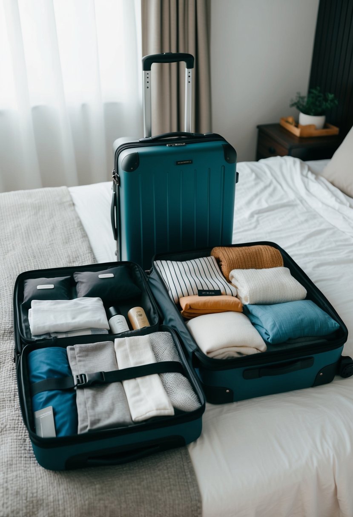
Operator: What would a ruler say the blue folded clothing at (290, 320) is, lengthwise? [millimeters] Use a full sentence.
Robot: Along its longest axis, the blue folded clothing at (290, 320) measures 251 millimeters.
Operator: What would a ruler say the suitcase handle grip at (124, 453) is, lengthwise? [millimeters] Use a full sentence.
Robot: Along its longest axis, the suitcase handle grip at (124, 453) measures 279 millimeters.
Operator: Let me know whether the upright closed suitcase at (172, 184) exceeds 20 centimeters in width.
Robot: yes
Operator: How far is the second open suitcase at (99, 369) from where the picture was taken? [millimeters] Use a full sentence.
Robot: The second open suitcase at (99, 369) sits 1833 millimeters from the camera.
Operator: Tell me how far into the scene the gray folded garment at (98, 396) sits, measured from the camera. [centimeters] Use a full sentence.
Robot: Relative to the camera, the gray folded garment at (98, 396) sits at a depth of 175.4 centimeters.
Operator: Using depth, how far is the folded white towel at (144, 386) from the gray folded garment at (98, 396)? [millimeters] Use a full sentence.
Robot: The folded white towel at (144, 386) and the gray folded garment at (98, 396) sit about 115 millimeters from each other.
